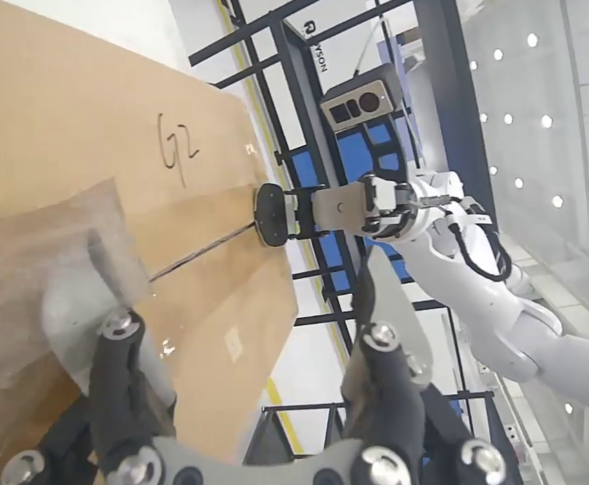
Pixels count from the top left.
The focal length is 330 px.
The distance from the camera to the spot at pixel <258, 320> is 26.7 centimeters.
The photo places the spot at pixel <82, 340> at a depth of 8.8 centimeters.
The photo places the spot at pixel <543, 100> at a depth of 453.7 centimeters.
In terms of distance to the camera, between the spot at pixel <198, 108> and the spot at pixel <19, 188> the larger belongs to the spot at pixel <198, 108>.
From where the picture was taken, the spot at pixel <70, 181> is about 12.1 centimeters away.
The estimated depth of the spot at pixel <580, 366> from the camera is 45.7 centimeters.
